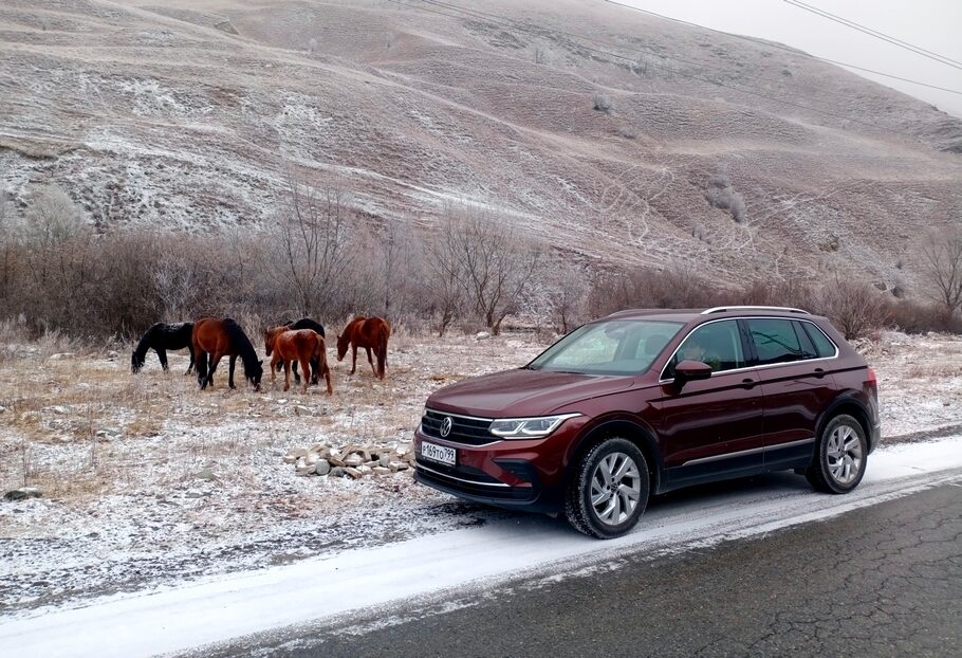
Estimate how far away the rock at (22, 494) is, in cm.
684.0
